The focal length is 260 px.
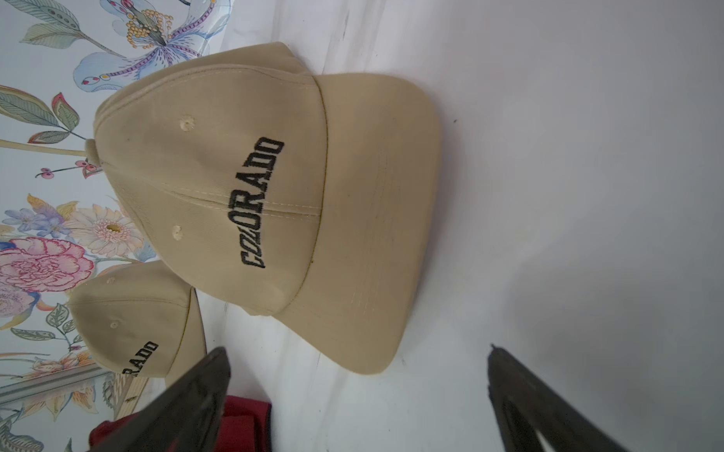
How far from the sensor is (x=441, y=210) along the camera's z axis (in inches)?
5.05

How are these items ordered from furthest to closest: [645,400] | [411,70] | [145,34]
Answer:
[145,34] → [411,70] → [645,400]

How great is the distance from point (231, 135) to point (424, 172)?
0.113 metres

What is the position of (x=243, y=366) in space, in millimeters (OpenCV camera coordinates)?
(-119, 131, 264)

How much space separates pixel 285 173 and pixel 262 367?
0.583 ft

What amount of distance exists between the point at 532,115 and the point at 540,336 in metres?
0.081

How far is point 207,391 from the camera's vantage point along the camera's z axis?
0.084m

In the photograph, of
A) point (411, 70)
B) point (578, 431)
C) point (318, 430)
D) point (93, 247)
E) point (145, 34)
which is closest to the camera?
point (578, 431)

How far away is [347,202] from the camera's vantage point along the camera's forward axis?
148 mm

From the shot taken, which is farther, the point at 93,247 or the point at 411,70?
the point at 93,247

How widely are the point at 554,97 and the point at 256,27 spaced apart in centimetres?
29.3

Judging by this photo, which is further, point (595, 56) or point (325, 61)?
point (325, 61)

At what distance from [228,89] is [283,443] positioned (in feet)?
0.819

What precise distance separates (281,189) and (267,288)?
0.071m

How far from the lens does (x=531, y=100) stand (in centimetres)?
10.5

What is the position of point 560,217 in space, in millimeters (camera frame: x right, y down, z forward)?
(75, -3, 100)

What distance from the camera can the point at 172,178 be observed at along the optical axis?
14.9 cm

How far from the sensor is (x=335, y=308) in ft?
0.526

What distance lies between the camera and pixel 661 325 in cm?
8.4

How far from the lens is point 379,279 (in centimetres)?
13.3

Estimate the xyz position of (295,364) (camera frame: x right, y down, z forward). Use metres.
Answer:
(-0.052, 0.101, 0.208)

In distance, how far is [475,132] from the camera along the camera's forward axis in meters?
0.118
